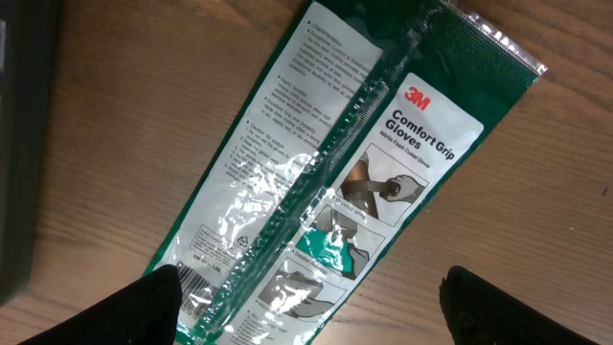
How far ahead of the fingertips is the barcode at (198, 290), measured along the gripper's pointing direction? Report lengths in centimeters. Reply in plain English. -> In the pointing direction, the distance still to close between the jaws and the barcode at (198, 290) is 9.3 cm.
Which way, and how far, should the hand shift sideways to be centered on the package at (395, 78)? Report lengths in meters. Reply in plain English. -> Compared with the fingertips, the package at (395, 78) sits off to the side by 0.050 m right.
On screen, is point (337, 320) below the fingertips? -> Yes.
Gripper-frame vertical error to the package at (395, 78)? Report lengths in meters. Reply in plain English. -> The up/down move of the end effector in its own frame that lines it up with the package at (395, 78) is 0.043 m up.
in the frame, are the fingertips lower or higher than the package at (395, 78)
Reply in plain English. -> The fingertips are lower in the frame.
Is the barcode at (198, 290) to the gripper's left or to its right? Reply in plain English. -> Measured against the claw, the barcode at (198, 290) lies left.
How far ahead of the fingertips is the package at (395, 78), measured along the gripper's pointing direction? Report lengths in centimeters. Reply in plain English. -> Ignoring sideways offset, the package at (395, 78) is ahead of the fingertips along the tool axis by 11.4 cm.
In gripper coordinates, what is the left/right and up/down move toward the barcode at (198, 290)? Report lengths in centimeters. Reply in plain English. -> In the end effector's frame, pointing the fingers straight at the barcode at (198, 290) calls for a shift of 7.9 cm left and 10.3 cm down.
